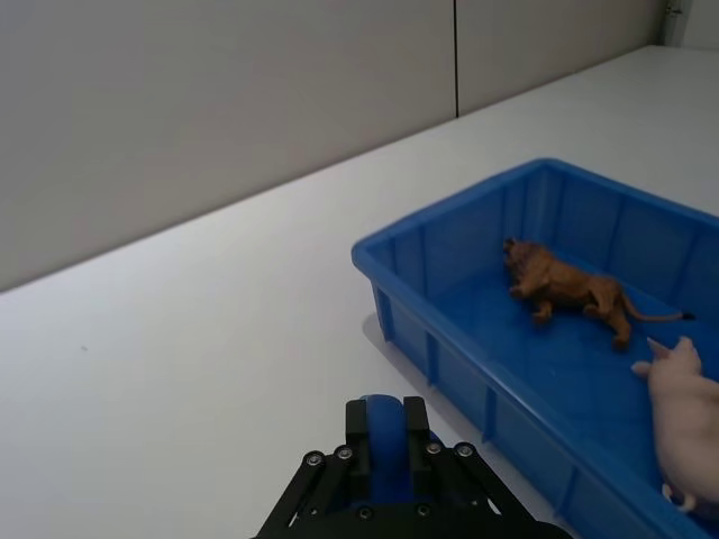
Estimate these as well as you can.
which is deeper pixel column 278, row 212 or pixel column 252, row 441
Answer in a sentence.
Pixel column 278, row 212 is deeper.

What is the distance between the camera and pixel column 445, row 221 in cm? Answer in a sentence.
That's 28.9 cm.

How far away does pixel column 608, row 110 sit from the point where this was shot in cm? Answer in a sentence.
The camera is 56.0 cm from pixel column 608, row 110.

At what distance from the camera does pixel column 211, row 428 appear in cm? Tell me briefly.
26.1 cm from the camera.

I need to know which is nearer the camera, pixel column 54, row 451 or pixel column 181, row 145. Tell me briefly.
Pixel column 54, row 451, by the look of it.

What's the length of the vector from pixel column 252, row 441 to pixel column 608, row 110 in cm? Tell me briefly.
About 57.1 cm, straight-line.

